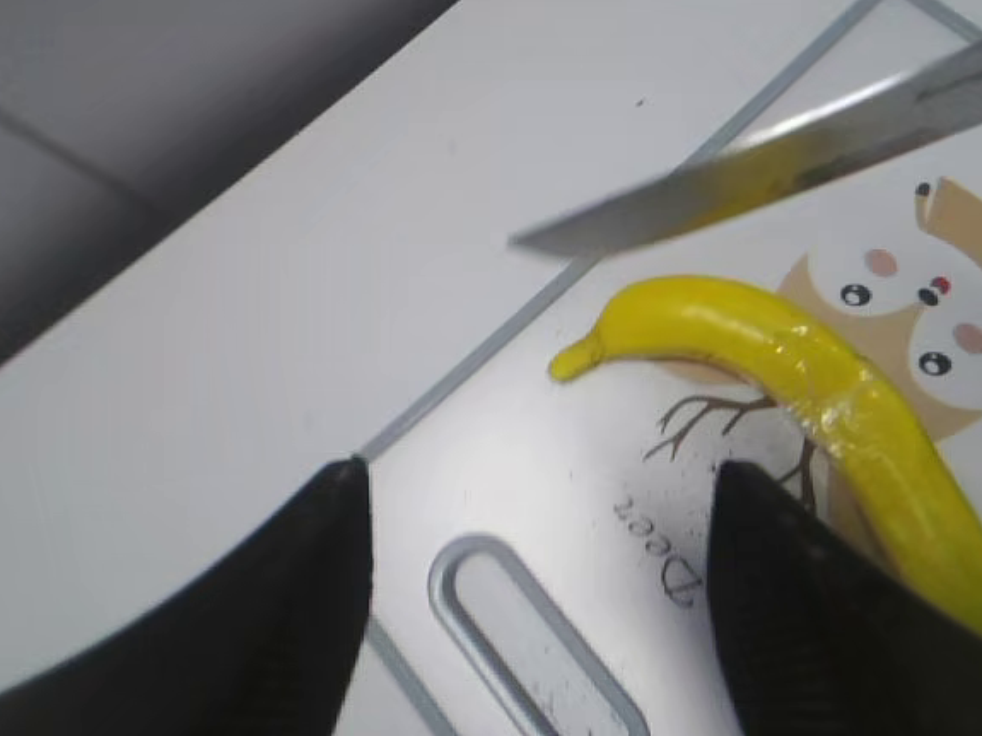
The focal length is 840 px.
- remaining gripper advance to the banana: 17.2 centimeters
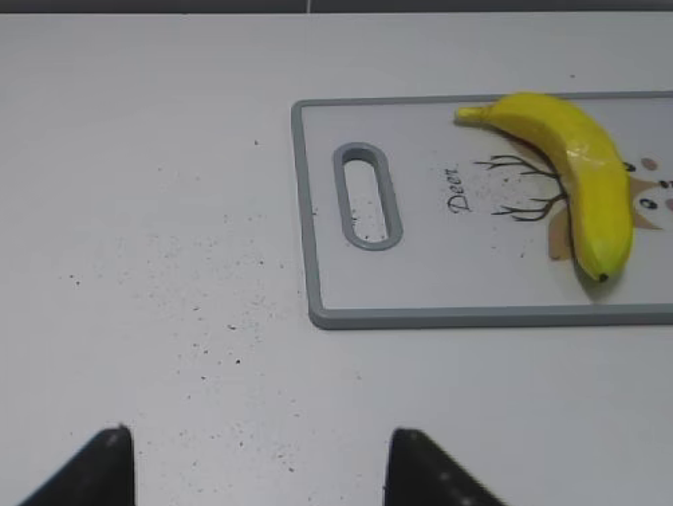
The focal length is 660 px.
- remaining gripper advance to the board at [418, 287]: 29.3 centimeters
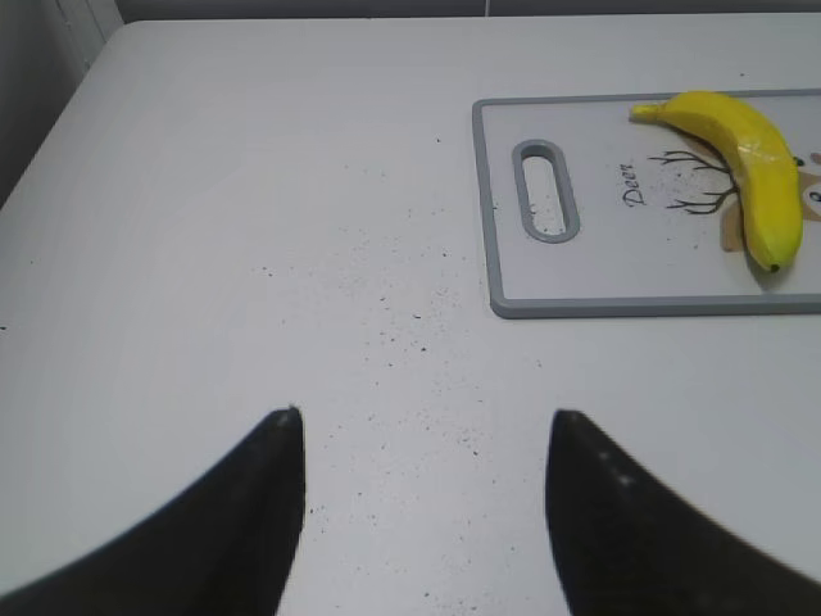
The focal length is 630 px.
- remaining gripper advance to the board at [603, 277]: 29.2 centimeters
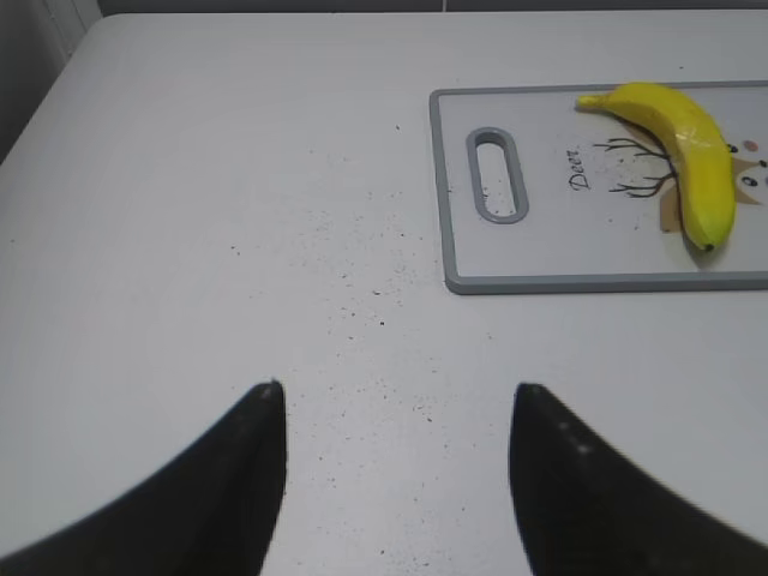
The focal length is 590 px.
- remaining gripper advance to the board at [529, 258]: 29.2 centimeters
